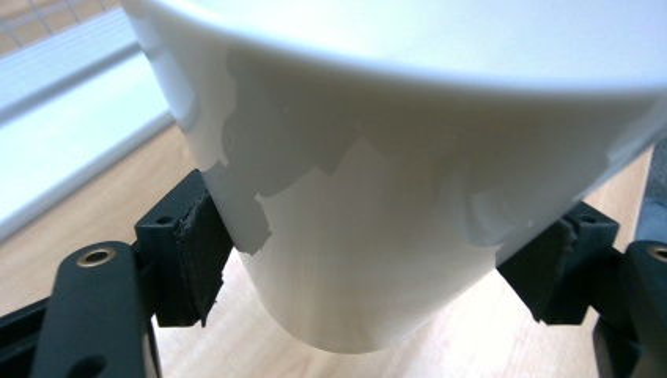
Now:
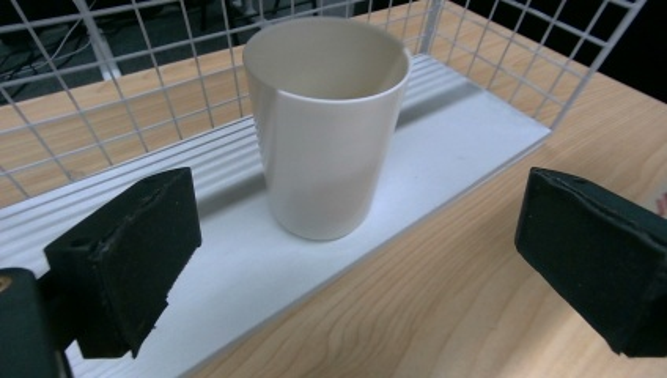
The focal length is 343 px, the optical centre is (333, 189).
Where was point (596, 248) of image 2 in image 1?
on the gripper
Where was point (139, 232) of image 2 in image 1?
on the gripper
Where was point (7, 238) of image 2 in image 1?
out of view
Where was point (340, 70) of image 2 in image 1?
out of view
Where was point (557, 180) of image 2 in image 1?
on the gripper
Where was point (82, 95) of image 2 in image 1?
out of view
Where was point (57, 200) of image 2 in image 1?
out of view
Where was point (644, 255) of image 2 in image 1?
on the gripper
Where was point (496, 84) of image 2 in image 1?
out of view
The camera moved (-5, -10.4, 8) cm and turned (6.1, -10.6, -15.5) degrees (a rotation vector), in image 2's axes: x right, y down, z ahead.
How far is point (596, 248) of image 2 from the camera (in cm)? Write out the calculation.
In image 1: it moves with the camera, so can't triangulate
Depth by eye ≈ 6.6 cm
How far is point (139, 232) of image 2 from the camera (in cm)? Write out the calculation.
In image 1: it moves with the camera, so can't triangulate
Depth by eye ≈ 6.5 cm
